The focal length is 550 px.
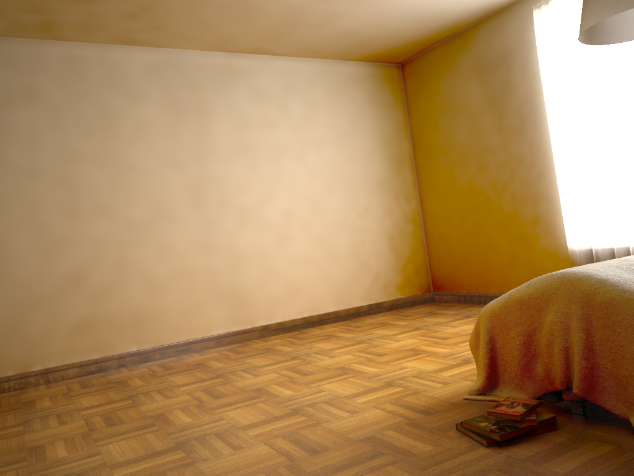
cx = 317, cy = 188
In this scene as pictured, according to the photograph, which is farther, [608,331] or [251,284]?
[251,284]

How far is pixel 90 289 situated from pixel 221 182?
4.31ft

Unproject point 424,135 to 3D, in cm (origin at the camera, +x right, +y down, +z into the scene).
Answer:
(108, -54, 549)

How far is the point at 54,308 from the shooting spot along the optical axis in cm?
386

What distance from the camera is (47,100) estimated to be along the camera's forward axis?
13.3 ft

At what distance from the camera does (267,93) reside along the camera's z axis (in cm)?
494

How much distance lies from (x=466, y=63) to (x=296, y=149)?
5.66 ft

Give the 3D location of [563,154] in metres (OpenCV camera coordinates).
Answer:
(1.81, -0.25, 4.02)

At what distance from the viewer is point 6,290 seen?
12.3 feet

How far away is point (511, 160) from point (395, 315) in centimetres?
167

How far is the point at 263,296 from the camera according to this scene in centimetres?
464

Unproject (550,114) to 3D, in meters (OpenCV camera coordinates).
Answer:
(1.76, -0.56, 4.13)

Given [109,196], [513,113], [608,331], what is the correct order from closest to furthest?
[608,331]
[109,196]
[513,113]

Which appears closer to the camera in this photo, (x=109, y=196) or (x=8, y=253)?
(x=8, y=253)

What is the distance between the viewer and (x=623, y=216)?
3705mm

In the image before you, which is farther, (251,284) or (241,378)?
(251,284)

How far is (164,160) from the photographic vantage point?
4.40 m

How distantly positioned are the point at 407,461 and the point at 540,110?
130 inches

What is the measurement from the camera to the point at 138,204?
13.9ft

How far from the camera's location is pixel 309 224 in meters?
4.95

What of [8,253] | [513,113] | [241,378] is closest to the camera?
[241,378]

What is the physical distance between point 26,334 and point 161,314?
0.92 metres

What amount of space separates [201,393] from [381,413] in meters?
1.14
